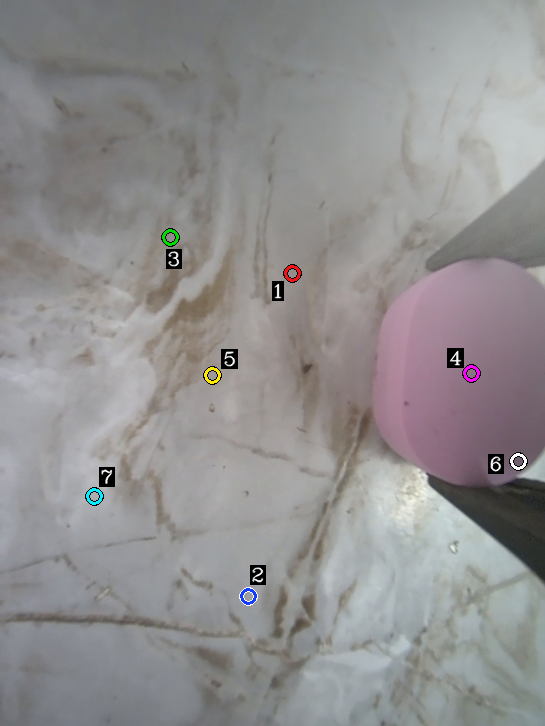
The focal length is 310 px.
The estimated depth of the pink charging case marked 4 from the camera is 76 mm.
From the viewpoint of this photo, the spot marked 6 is 77 mm away.
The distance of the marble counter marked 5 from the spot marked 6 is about 82 mm.
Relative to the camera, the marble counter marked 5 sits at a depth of 97 mm.
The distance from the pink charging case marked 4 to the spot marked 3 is 90 mm.
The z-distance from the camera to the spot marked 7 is 93 mm.
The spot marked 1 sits 100 mm from the camera.
